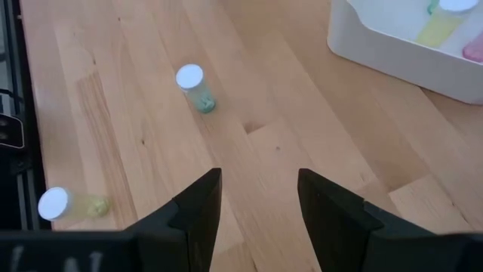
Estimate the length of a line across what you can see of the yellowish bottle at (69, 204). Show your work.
Real size ≈ 6.4 cm
Endpoints: (38, 204), (109, 204)
Size in the image = 109 − 38 = 71 px
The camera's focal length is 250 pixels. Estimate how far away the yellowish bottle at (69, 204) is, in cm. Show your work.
Distance from the camera = focal length × real size / size in the image = 250 × 6.4 / 71 = 22.5 cm
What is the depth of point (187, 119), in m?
0.286
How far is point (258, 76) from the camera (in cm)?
29.2
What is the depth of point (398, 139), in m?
0.247
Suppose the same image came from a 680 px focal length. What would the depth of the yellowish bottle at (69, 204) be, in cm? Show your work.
Distance from the camera = focal length × real size / size in the image = 680 × 6.4 / 71 = 61.3 cm
